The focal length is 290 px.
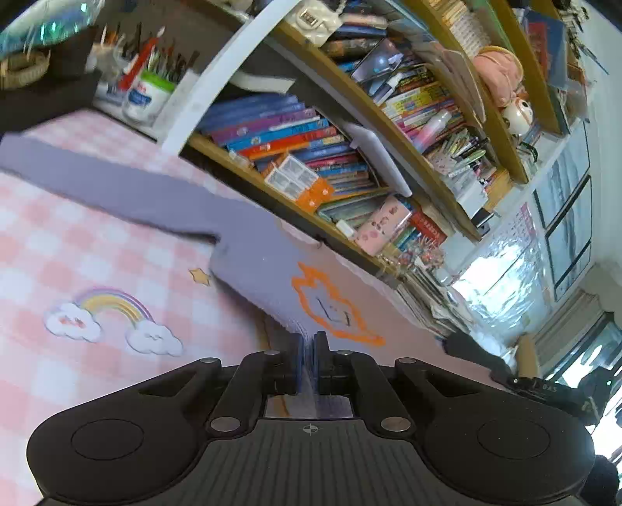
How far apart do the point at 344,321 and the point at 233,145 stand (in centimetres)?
44.1

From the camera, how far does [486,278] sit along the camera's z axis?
5.406 feet

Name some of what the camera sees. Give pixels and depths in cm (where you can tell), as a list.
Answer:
- bright window (502, 280)
- pink-checked bench (78, 253): 17.8 cm

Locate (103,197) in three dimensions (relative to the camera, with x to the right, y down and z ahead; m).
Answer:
(-0.220, -0.075, 0.245)

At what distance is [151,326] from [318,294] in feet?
0.90

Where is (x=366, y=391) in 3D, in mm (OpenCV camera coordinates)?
(15, 34, 75)

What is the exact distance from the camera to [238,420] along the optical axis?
61 millimetres

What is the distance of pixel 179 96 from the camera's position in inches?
18.43

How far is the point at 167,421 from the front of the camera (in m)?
0.06

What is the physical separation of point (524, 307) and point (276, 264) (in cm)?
269.1

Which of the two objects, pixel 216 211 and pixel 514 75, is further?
pixel 514 75

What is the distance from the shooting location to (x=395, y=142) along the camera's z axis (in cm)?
67.2

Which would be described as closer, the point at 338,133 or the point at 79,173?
the point at 79,173

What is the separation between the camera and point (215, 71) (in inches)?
16.09

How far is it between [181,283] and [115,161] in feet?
0.74

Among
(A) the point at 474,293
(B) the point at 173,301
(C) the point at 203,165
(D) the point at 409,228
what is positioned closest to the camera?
(B) the point at 173,301

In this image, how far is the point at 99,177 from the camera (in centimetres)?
26.0

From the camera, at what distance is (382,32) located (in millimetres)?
483
